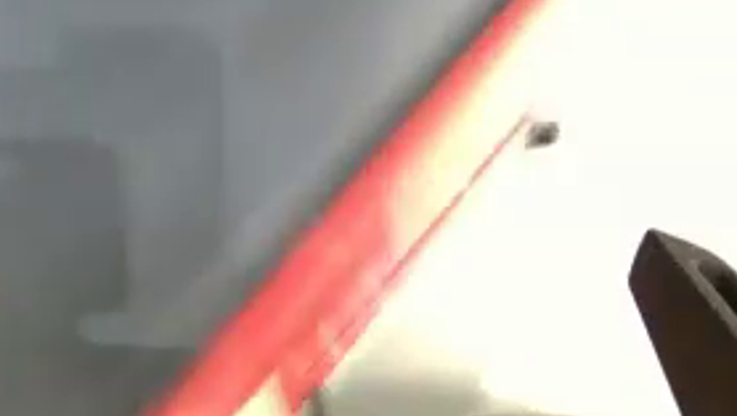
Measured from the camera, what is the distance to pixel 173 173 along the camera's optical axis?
236mm

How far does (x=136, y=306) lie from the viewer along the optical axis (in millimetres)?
221

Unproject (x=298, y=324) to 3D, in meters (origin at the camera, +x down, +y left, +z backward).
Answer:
(0.034, 0.020, -0.250)

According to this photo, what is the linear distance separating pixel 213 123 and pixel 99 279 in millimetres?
54

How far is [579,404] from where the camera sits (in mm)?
1224

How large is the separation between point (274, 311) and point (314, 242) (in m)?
0.02

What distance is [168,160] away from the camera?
0.24 metres

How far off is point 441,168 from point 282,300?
2.62 inches

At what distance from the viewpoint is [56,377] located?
0.21 metres

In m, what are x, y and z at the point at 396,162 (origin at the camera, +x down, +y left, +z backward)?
(-0.012, -0.007, -0.254)

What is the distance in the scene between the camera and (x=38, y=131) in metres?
0.23

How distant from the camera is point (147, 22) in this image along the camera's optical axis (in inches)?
9.85

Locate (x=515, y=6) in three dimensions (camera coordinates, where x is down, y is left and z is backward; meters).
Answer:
(-0.059, -0.042, -0.275)

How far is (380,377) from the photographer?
1169mm

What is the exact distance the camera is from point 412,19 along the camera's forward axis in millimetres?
264
